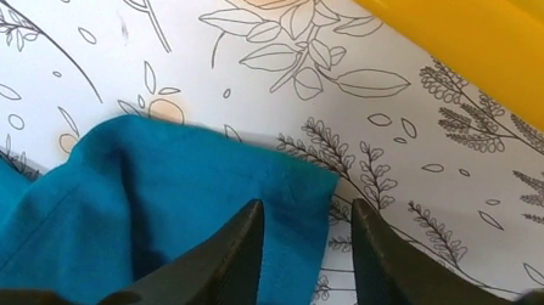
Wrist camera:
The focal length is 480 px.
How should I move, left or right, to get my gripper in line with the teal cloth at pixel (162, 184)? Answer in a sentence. Relative to my fingers, the teal cloth at pixel (162, 184) is on my left.
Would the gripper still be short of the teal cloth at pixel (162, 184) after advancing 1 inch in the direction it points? No
